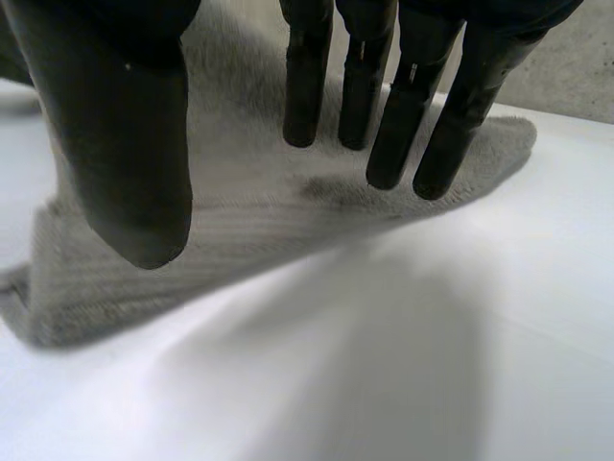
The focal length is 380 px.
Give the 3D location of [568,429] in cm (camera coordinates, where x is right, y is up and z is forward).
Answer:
(12.9, -9.9, 18.3)

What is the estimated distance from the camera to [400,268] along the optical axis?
26.8 cm

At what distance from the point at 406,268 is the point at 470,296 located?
0.149 feet

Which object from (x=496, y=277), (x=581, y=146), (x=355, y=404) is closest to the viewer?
(x=355, y=404)

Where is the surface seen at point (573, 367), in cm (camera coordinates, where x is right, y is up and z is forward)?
(15.0, -7.8, 20.9)

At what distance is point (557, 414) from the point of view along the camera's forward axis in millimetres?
189

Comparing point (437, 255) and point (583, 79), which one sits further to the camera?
point (583, 79)

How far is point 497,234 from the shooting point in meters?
0.30

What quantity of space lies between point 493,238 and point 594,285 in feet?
0.23

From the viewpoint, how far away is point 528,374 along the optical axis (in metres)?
0.20

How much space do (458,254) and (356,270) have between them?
79mm

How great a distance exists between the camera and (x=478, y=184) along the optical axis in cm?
35.9

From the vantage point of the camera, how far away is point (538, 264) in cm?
27.3

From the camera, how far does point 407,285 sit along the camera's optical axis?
255 mm

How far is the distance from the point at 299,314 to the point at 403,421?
83 mm

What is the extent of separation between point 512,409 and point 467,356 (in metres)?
0.03

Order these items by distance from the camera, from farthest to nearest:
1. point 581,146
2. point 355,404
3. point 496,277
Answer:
point 581,146 → point 496,277 → point 355,404

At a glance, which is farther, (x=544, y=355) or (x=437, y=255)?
(x=437, y=255)

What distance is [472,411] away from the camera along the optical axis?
18.9cm

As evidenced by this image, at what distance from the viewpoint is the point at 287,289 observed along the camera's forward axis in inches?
9.88

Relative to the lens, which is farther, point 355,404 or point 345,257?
point 345,257

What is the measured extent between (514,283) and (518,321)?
34 mm

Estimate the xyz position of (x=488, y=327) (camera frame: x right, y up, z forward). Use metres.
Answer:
(0.112, -0.060, 0.228)
